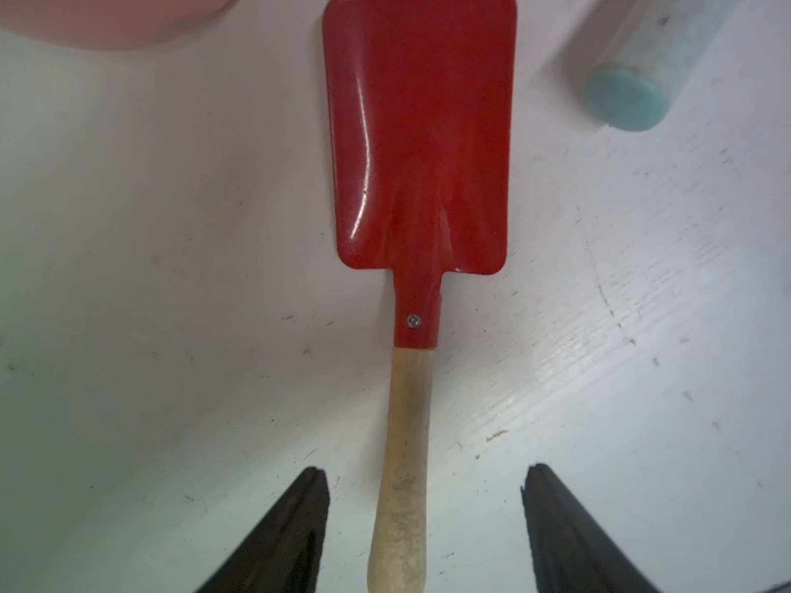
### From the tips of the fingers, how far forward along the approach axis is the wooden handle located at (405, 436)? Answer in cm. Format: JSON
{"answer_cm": 2.6}

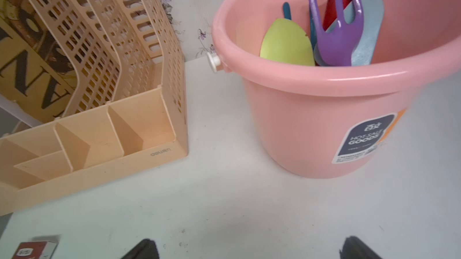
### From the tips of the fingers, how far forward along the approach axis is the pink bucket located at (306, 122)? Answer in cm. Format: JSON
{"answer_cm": 8.5}

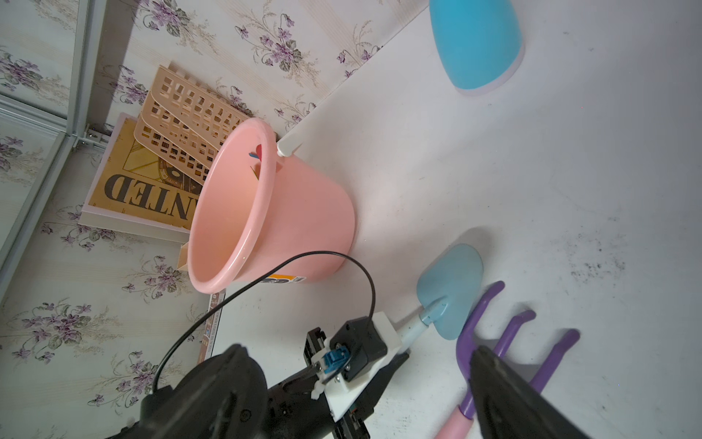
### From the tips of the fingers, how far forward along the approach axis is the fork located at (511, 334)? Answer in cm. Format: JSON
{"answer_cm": 8.9}

